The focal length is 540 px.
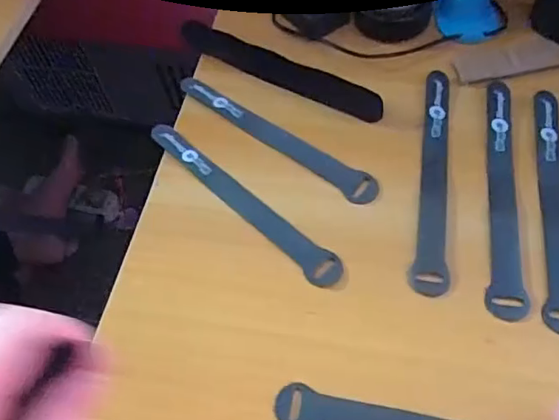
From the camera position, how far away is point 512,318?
35.1 cm

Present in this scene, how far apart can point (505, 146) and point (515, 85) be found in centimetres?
7.5

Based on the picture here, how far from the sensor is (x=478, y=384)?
12.86 inches

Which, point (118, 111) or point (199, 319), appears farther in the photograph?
point (118, 111)

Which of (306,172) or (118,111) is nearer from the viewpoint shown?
(306,172)

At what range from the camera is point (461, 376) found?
0.330m

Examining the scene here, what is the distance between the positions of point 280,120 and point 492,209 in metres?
0.188

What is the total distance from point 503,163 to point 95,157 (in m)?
0.794

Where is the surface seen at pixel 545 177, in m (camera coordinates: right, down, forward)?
(0.203, -0.025, 0.413)

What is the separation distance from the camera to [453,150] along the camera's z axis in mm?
438

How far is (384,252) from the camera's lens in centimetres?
38.8

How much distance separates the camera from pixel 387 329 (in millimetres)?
351

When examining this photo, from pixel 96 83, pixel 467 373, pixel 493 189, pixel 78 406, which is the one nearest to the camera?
pixel 78 406

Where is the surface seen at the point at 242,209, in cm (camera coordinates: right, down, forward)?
(-2.8, 0.0, 41.1)

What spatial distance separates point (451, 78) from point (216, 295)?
0.289 meters

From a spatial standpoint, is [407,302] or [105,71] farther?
[105,71]

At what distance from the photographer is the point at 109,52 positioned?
3.226 ft

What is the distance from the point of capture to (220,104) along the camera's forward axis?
1.597 feet

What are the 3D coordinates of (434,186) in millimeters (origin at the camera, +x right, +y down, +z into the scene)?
(119, -18, 417)

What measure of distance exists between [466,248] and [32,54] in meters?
0.786

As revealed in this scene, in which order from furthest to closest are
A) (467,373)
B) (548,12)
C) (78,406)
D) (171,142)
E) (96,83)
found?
(96,83), (548,12), (171,142), (467,373), (78,406)

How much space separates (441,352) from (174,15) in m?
0.874

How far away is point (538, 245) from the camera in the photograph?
37.8 centimetres
